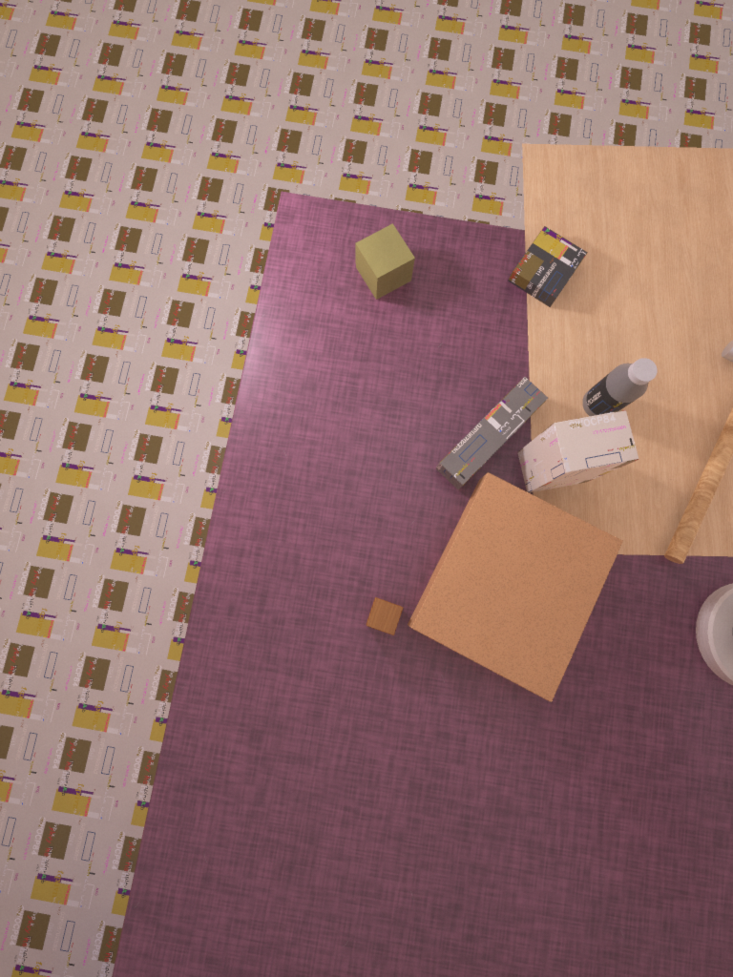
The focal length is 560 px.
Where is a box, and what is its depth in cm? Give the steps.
Position in the image: (547, 266)
Edges: (528, 293), (565, 239)
Size in the image = sqrt((565 - 528)^2 + (293 - 239)^2) = 65 px
True size ≈ 9.6 cm
Distance = focal length * true size / size in the image = 560 * 9.6 / 65 = 82.7 cm
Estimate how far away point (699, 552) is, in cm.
79.0
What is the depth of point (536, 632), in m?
0.714
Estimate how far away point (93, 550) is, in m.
1.518
